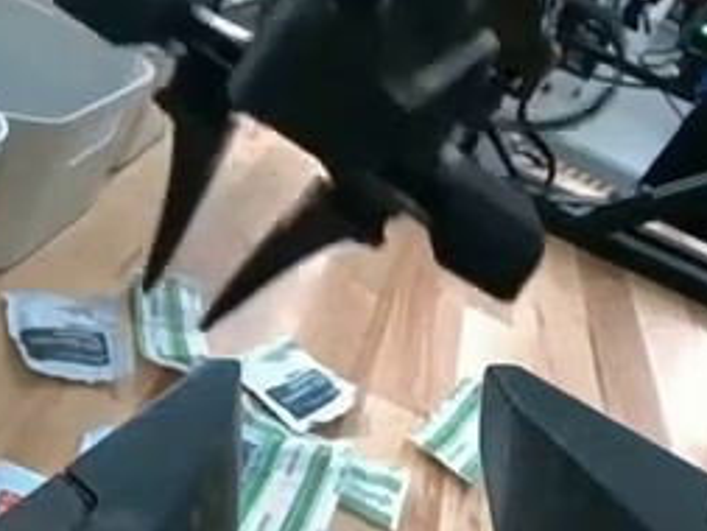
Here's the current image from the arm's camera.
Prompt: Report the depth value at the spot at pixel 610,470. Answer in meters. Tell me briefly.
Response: Looking through the camera, the spot at pixel 610,470 is about 0.078m away.

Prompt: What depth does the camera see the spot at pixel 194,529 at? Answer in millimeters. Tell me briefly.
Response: The range from the camera to the spot at pixel 194,529 is 77mm.

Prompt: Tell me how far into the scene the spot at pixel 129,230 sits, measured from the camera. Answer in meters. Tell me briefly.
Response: In camera coordinates, the spot at pixel 129,230 has a depth of 0.473m.

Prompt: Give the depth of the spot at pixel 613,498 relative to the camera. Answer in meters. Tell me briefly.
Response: From the lens, the spot at pixel 613,498 is about 0.074m away.

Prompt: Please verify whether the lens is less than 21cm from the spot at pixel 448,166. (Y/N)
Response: N

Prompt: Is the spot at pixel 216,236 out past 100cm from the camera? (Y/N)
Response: N

